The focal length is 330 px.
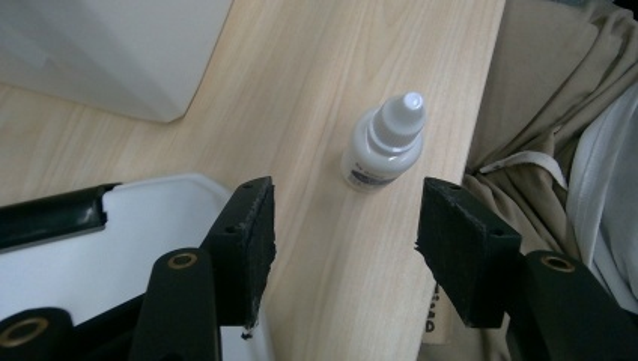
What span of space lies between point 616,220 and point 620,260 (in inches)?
1.15

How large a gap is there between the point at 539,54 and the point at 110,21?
0.34m

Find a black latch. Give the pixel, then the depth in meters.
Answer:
(54, 218), 0.146 meters

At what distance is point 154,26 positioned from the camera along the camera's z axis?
131 mm

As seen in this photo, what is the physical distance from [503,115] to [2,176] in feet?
1.26

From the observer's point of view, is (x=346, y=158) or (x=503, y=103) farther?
(x=503, y=103)

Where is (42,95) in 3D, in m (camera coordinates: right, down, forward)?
(-0.160, -0.050, 0.188)

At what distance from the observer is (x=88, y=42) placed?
0.11 m

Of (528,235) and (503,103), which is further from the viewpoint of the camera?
(503,103)

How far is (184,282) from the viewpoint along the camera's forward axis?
61 millimetres

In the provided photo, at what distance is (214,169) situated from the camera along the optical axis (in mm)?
184

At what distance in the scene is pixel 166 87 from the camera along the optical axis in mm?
153

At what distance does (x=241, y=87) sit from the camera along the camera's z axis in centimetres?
19.4

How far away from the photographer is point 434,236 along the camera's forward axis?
0.307 ft

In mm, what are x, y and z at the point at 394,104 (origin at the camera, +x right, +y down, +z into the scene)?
(25, -26, 110)

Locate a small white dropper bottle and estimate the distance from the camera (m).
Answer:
[384, 142], 0.124 m

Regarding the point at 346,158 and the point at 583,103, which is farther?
the point at 583,103

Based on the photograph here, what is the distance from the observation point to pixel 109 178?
0.18m

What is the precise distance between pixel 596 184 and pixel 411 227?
0.19 m
